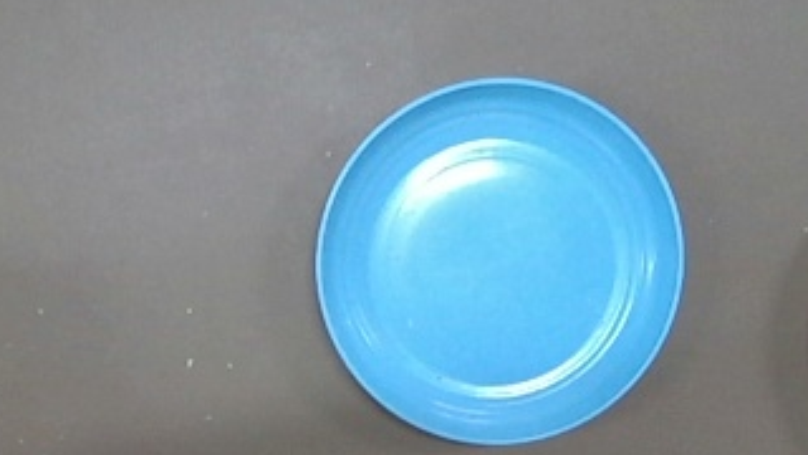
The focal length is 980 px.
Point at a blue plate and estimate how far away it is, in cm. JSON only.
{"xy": [503, 243], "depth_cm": 54.3}
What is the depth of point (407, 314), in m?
0.549
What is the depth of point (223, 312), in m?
0.560
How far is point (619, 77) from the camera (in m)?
0.540
